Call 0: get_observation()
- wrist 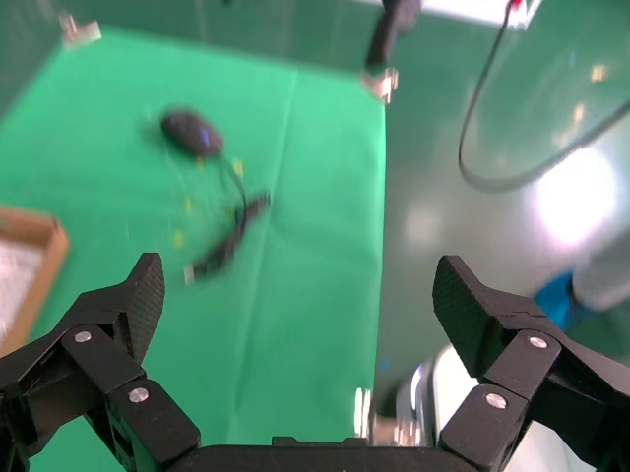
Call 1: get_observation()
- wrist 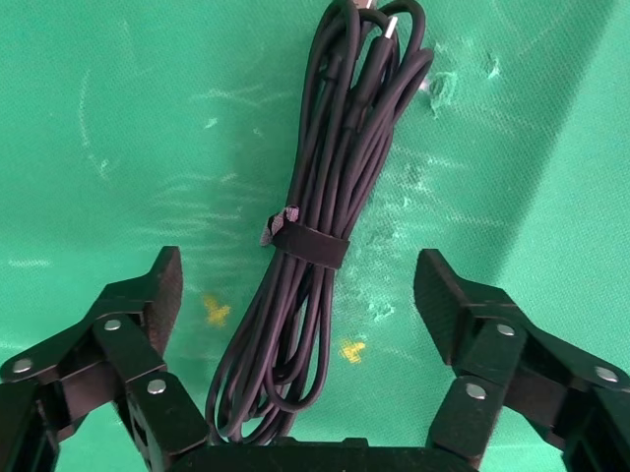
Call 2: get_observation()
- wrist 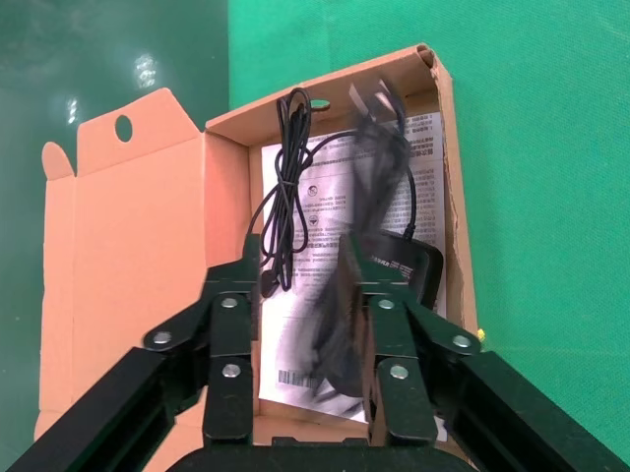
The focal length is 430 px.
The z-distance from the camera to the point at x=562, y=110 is 0.241 m.
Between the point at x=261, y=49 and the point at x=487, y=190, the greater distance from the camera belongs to the point at x=261, y=49.
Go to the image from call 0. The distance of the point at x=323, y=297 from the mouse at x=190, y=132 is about 0.294 m.
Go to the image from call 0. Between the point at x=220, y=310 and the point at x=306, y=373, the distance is 0.121 m.
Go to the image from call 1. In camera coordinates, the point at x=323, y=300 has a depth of 0.168 m.
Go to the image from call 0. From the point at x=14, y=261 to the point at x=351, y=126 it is 0.499 m.
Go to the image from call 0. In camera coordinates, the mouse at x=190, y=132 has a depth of 0.589 m.
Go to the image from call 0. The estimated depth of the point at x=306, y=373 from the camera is 0.470 m.
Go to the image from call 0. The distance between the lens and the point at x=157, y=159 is 0.582 m.
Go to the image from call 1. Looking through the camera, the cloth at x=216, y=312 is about 0.186 m away.
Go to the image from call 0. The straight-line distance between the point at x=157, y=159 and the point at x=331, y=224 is 0.257 m.
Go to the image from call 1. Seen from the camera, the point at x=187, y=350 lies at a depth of 0.189 m.
